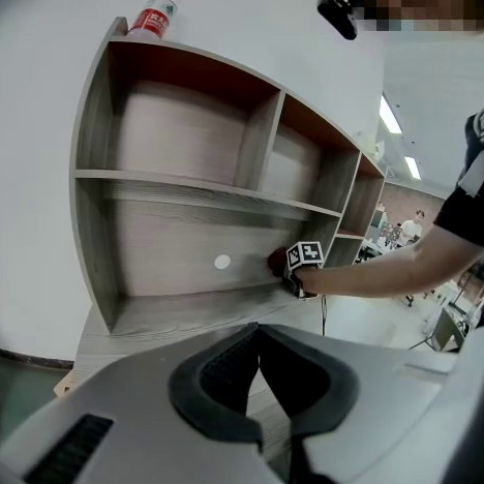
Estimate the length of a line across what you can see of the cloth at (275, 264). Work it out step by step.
True span ≈ 10.5 cm
Edges: (275, 276), (277, 248)
Span in the image = √((277 - 275)² + (276 - 248)²) = 28 px
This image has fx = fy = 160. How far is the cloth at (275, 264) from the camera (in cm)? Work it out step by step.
Distance from the camera = focal length · true span / span in the image = 160 · 10.5 / 28 = 60.0 cm
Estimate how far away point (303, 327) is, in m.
0.446
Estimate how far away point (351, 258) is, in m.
0.654
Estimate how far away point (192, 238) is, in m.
0.398
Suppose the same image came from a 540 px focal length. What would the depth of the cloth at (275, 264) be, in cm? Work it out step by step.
Distance from the camera = focal length · true span / span in the image = 540 · 10.5 / 28 = 202.5 cm
